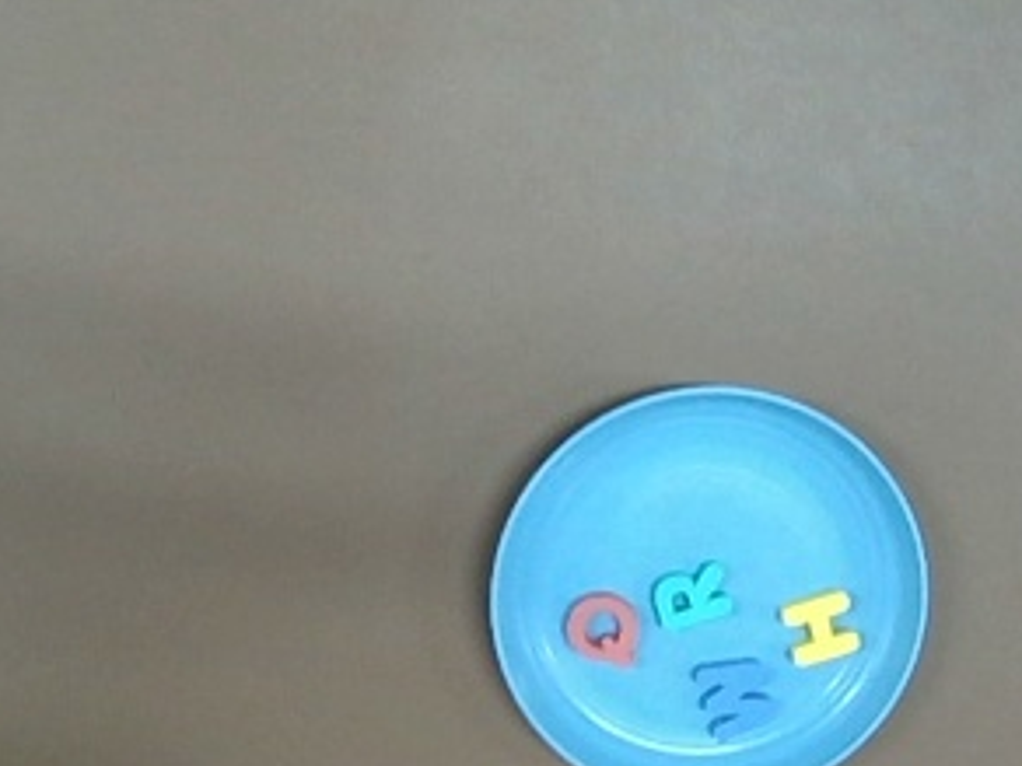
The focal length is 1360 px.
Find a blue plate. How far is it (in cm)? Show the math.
Pixel: (712, 557)
Edge pixels: (557, 749), (861, 445)
Size in the image = √((861 − 557)² + (749 − 445)²) = 430 px
Physical size ≈ 19.7 cm
Distance from the camera = focal length × physical size ÷ size in the image = 1360 × 19.7 ÷ 430 = 62.3 cm
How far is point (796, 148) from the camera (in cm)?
59.7
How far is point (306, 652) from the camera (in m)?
0.640
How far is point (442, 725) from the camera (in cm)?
64.7
